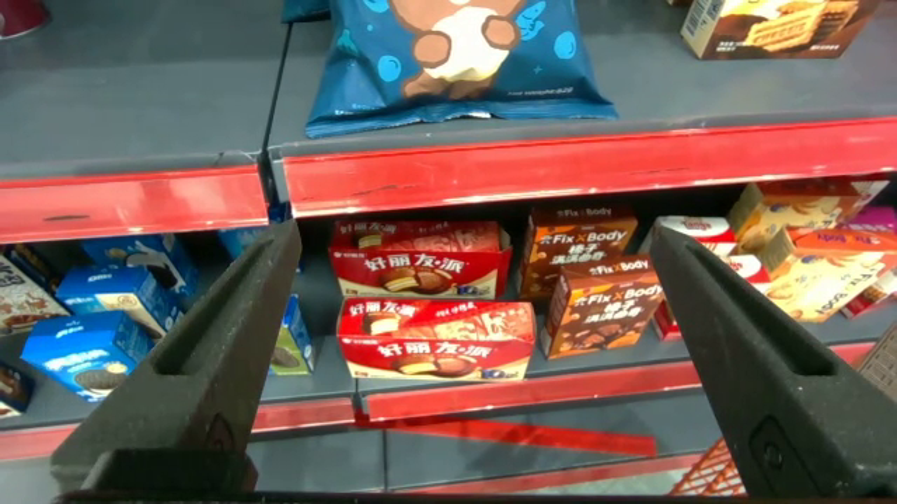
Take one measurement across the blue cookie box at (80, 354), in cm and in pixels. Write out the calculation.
Actual span ~ 10.7 cm
Edges: (62, 384), (108, 312)
Span in the image = sqrt((108 - 62)**2 + (384 - 312)**2) = 85 px
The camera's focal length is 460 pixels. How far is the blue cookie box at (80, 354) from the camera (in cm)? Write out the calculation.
Distance = focal length * actual span / span in the image = 460 * 10.7 / 85 = 57.9 cm
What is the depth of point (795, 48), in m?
0.40
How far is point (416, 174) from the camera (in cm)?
31.7
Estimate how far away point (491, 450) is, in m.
1.07
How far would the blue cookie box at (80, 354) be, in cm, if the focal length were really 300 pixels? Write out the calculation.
Distance = focal length * actual span / span in the image = 300 * 10.7 / 85 = 37.8 cm
